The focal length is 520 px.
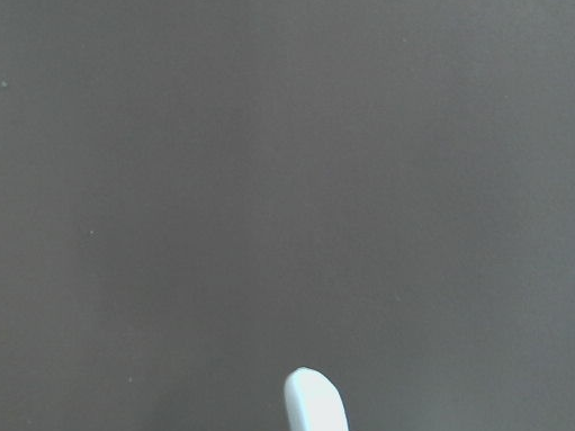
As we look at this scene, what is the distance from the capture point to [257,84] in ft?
0.83

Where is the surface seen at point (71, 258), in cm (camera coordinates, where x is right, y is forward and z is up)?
(-10.9, 26.0, -2.2)

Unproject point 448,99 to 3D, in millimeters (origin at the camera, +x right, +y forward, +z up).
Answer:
(73, 238, 52)

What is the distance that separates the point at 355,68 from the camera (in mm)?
246

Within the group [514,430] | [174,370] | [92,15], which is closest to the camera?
[514,430]

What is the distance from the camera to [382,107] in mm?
243

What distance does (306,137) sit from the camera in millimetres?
247

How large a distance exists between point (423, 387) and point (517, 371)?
0.130 feet

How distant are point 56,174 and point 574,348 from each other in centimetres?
25.6

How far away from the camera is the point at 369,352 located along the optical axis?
233 millimetres

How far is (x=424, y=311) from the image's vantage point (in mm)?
231

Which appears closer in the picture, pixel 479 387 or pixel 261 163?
pixel 479 387

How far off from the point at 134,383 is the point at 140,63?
0.520ft

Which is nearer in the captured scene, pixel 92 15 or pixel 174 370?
pixel 174 370

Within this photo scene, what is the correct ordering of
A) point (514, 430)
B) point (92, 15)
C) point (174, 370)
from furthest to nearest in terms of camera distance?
point (92, 15), point (174, 370), point (514, 430)

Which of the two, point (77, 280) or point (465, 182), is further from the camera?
point (77, 280)

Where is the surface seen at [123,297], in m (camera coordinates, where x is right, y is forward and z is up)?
(-0.081, 0.253, -0.040)

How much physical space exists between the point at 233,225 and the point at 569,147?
0.15 metres

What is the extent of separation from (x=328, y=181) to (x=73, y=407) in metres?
0.17

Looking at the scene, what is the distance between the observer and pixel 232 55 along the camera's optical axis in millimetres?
257

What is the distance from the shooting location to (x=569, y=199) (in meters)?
0.23

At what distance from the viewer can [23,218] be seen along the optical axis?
26.6cm

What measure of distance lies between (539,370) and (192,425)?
157 millimetres
